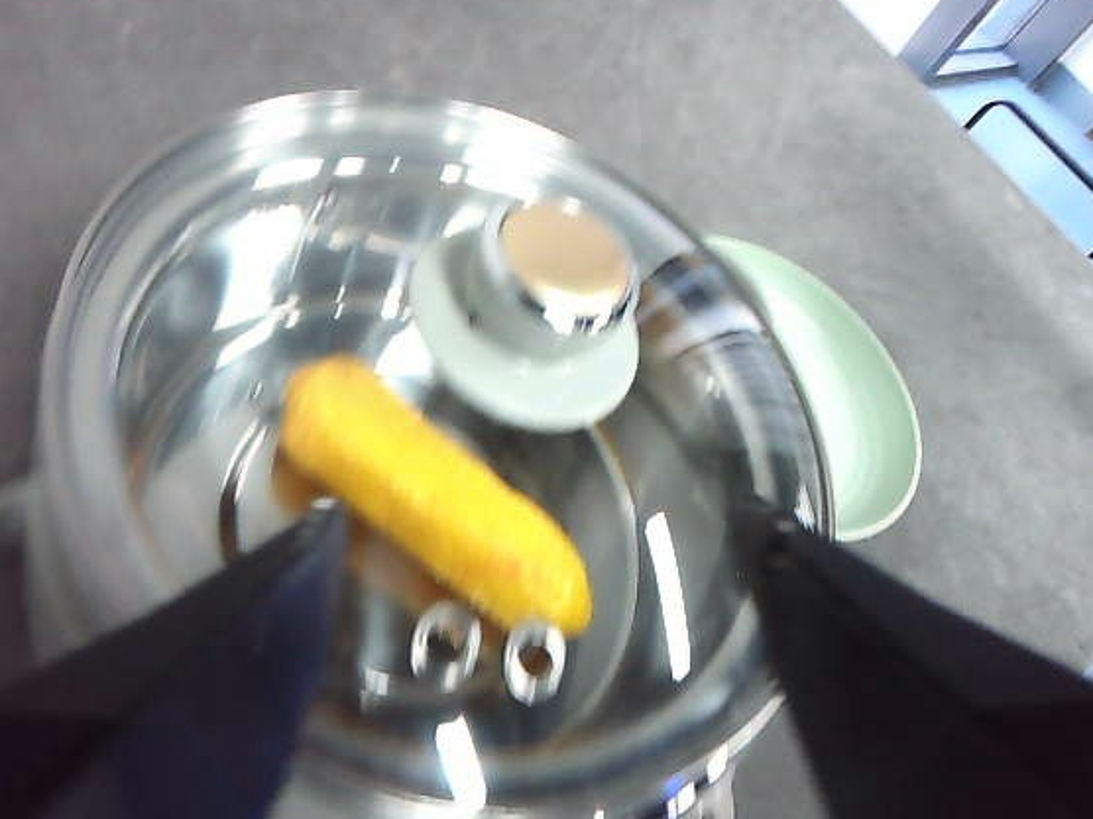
Who is nearer to the camera, the plate or the lid?
Answer:
lid
Grasp planning: width of the yellow corn? I need it in centimeters. Leave out the unit.
Answer:
3.9
How long is the yellow corn in reality? I need it in centimeters. Leave out the unit.
Answer:
12.8
